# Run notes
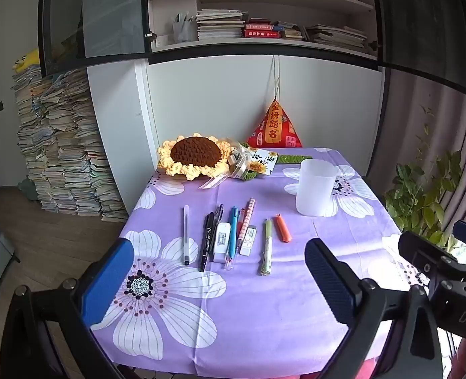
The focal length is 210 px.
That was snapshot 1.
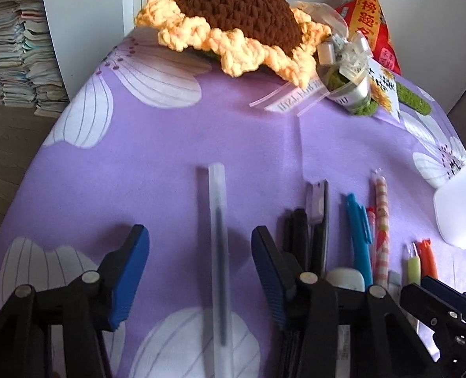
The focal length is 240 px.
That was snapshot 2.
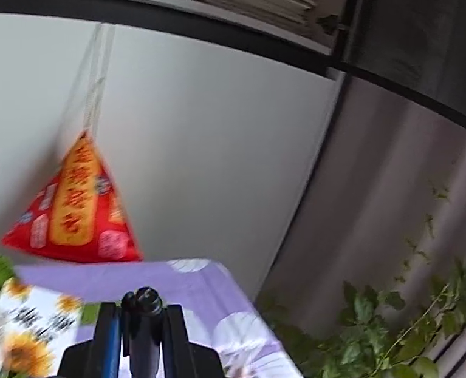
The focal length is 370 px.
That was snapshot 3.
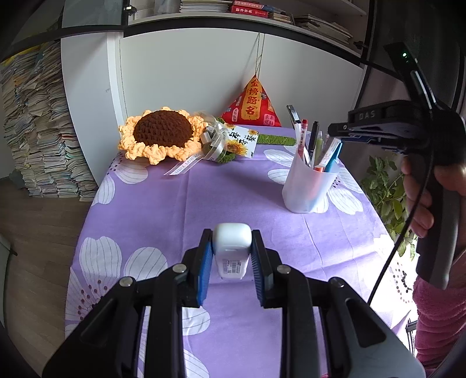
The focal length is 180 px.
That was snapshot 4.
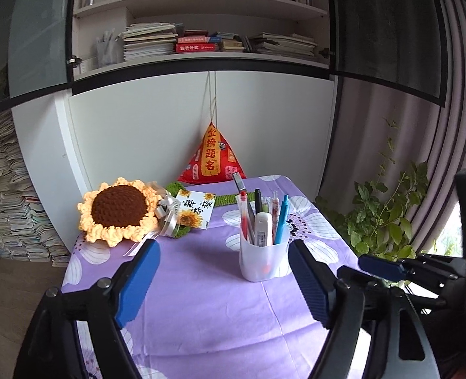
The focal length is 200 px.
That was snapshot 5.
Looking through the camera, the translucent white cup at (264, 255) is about 10.6 in away.
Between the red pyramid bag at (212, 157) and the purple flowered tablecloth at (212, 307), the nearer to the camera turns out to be the purple flowered tablecloth.
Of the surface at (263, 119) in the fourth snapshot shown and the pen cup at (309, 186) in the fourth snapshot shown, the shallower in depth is the pen cup at (309, 186) in the fourth snapshot shown.
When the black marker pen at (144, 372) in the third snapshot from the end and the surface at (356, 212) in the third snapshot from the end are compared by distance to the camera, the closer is the black marker pen at (144, 372) in the third snapshot from the end.
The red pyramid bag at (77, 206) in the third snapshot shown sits 19.7 in from the camera.
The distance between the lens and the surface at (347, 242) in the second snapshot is 5.8 in.
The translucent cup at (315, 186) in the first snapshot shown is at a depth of 13.9 in.
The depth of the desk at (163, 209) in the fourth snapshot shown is 10.6 in.
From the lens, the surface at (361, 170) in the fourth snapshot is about 30.2 in away.
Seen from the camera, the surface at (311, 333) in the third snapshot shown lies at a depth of 37.6 in.
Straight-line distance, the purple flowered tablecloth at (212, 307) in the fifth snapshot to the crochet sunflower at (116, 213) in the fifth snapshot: 10.0 in.
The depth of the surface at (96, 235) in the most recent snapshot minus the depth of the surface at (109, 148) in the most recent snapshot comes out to -11.5 in.
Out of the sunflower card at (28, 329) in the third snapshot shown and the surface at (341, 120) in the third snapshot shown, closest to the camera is the sunflower card at (28, 329) in the third snapshot shown.
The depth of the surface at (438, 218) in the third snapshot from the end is 26.7 in.
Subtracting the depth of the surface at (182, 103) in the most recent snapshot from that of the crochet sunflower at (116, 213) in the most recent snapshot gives -10.2 in.
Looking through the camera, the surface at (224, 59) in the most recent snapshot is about 23.0 in away.
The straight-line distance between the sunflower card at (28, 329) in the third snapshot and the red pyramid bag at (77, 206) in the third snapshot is 8.9 in.
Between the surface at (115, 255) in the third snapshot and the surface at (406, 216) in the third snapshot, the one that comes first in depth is the surface at (115, 255) in the third snapshot.
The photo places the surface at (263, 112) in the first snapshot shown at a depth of 30.7 in.
